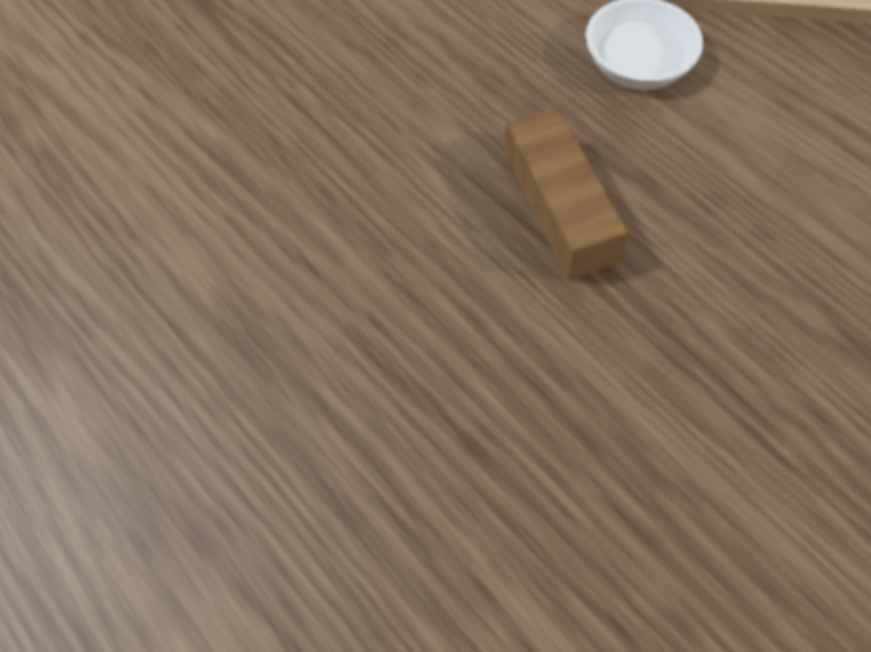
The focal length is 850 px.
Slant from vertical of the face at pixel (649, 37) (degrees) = 90
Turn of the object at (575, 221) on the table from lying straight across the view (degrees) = 71
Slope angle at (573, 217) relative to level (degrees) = 0
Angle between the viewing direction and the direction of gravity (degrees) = 27
